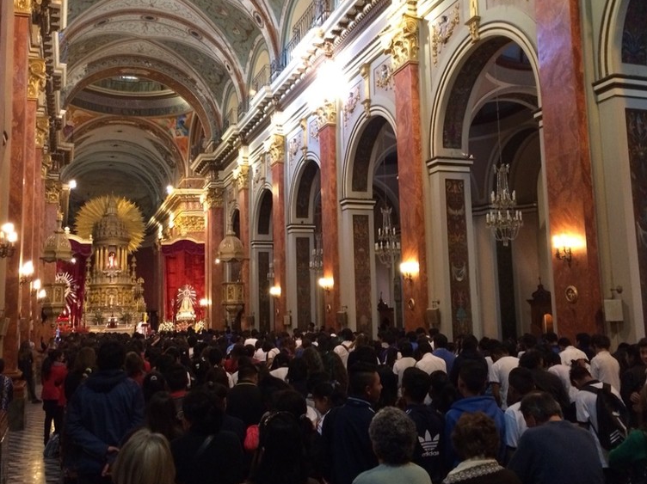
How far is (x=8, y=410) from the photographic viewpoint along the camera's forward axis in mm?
9441

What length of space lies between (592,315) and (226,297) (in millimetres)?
16560

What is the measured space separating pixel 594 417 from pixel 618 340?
3.88 meters

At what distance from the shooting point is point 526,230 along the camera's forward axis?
1844cm

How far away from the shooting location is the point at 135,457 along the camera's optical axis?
2401mm

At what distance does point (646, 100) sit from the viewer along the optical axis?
798 cm

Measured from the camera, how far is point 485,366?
162 inches

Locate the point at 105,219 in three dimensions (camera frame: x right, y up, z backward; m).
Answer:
(-11.55, 1.19, -37.61)

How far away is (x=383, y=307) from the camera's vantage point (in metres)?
21.5

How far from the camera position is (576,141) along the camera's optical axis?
8.08 m

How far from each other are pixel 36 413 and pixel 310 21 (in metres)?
11.0

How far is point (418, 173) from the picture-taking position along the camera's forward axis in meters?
11.8

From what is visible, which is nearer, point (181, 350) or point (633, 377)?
point (633, 377)

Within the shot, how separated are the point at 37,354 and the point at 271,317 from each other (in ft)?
27.4

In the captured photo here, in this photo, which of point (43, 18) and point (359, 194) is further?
point (359, 194)

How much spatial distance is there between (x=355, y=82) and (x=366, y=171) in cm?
190

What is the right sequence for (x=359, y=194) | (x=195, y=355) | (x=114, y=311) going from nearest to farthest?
(x=195, y=355), (x=359, y=194), (x=114, y=311)

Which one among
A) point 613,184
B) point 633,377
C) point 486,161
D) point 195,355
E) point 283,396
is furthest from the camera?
point 486,161

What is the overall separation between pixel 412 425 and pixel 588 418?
77.6 inches

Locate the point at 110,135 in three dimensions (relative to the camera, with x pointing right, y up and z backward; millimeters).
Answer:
(-11553, 5794, -38384)

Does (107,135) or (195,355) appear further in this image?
(107,135)

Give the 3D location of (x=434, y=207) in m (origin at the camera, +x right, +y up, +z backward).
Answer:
(1.83, 0.57, -11.69)

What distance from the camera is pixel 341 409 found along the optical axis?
11.9 feet
